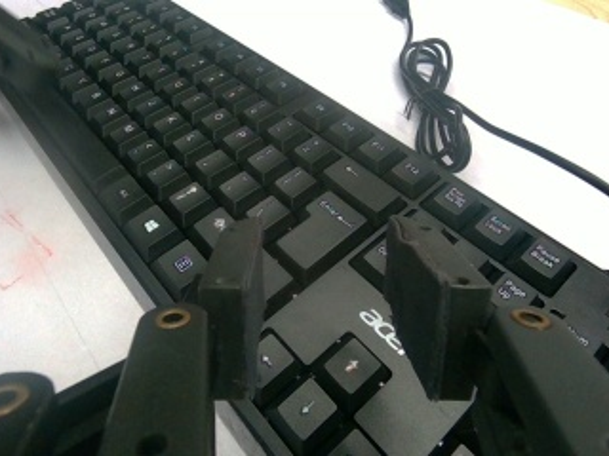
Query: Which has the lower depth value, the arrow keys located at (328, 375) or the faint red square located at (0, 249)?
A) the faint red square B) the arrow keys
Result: B
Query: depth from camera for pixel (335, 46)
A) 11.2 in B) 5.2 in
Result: A
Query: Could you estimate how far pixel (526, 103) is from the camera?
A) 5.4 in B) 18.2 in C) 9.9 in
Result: C
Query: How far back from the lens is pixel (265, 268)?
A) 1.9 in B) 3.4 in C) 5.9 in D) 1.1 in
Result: C
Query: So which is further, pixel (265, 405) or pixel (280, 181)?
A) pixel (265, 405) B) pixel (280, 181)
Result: B
